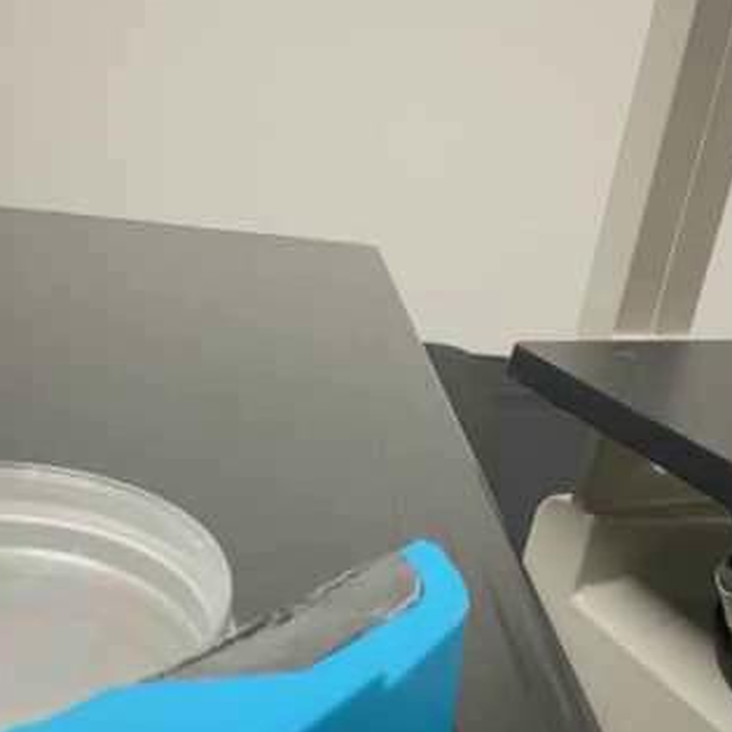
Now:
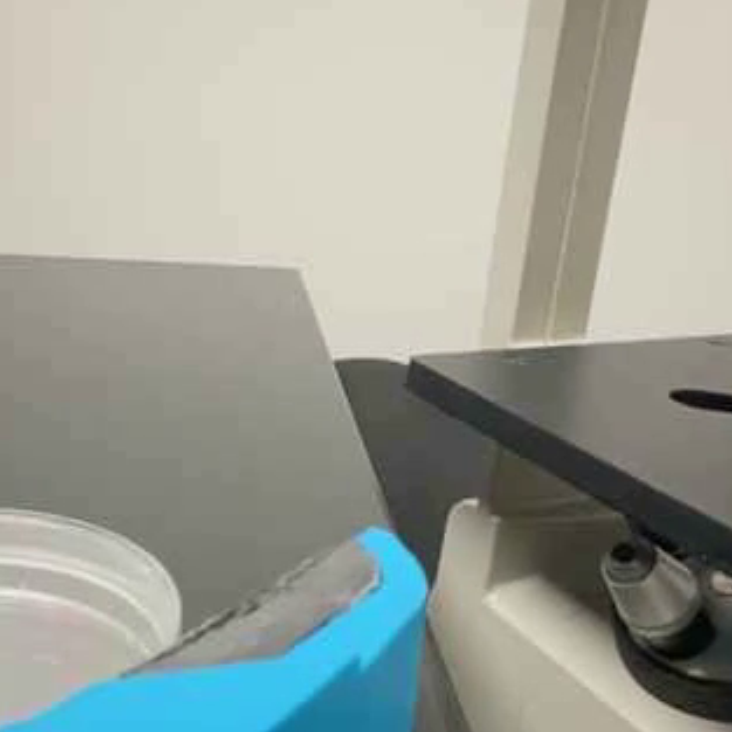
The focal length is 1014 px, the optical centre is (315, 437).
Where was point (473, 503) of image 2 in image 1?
[565, 499]
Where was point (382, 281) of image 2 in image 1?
[450, 268]
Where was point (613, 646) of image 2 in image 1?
[712, 658]
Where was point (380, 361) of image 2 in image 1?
[442, 349]
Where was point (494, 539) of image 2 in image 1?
[587, 537]
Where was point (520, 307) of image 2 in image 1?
[626, 299]
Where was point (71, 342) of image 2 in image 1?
[156, 309]
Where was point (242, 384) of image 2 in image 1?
[331, 362]
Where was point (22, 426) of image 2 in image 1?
[113, 391]
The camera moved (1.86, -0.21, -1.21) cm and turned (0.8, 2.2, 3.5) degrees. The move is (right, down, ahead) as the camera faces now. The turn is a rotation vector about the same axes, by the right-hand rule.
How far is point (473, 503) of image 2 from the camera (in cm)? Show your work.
Match in image 1: (565, 499)
Lens distortion: small
Corrected for the turn = (565, 499) rotated by (-0.8, -2.2, -3.5) degrees = (528, 499)
Parallax in x = 528 - 473 = 55 px
Pixels from centre = 528 - 315 = 213 px
Depth = (focal length * move right - pixels from centre * move ahead) / parallax = (1014 * 1.86 - 213 * (-1.21)) / 55 = (1886.04 - (-257.73)) / 55 = 2143.77 / 55 = 39.0 cm
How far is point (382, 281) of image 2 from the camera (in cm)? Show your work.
Match in image 1: (450, 268)
Lens distortion: small
Corrected for the turn = (450, 268) rotated by (-0.8, -2.2, -3.5) degrees = (400, 276)
Parallax in x = 400 - 382 = 18 px
Pixels from centre = 400 - 315 = 85 px
Depth = (focal length * move right - pixels from centre * move ahead) / parallax = (1014 * 1.86 - 85 * (-1.21)) / 18 = (1886.04 - (-102.85)) / 18 = 1988.89 / 18 = 110.5 cm
